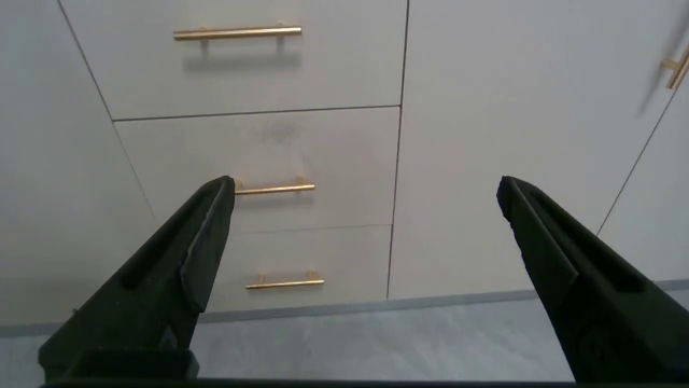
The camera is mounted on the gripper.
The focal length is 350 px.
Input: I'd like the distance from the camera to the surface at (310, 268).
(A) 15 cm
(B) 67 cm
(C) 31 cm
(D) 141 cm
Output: B
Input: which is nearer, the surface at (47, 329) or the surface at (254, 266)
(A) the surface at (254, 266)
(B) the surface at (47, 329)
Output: A
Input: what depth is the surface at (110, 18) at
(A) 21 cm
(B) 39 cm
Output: B
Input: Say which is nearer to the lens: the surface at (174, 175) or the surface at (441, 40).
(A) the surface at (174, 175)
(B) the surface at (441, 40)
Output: B
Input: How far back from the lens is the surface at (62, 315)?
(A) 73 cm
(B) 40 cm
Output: A
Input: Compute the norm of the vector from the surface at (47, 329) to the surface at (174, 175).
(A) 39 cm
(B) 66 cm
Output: B
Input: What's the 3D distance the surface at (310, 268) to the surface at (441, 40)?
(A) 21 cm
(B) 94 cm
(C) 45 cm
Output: C
